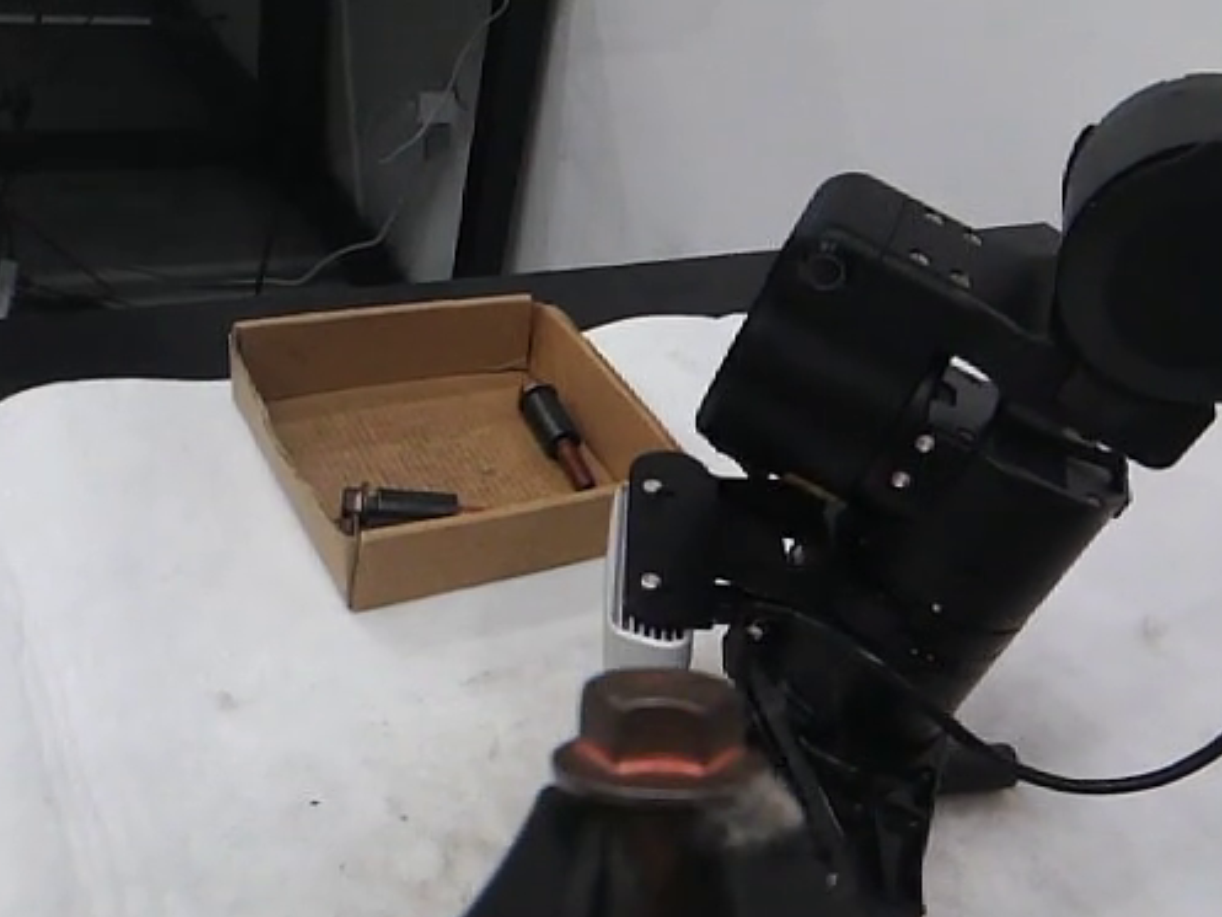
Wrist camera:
Q: What's the cardboard box's width (mm)?
A: 166 mm
Q: Can you tell how far the cardboard box is from the camera (mm)?
A: 586 mm
